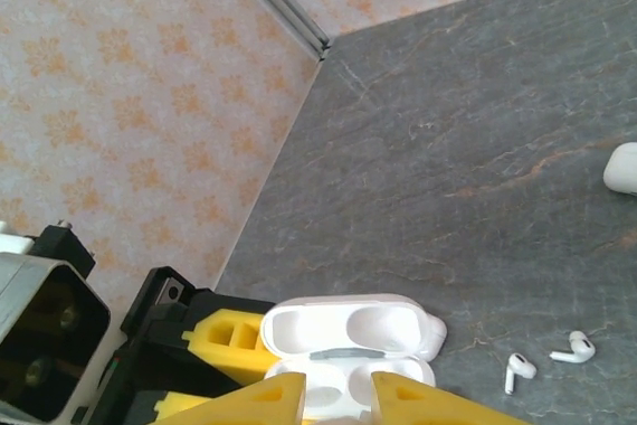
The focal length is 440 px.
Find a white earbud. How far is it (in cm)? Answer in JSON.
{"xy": [582, 347], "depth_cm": 32.8}
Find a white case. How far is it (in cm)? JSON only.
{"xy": [336, 339], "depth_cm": 15.3}
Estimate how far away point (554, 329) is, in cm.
35.8
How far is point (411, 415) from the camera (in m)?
0.070
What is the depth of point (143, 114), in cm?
68.1
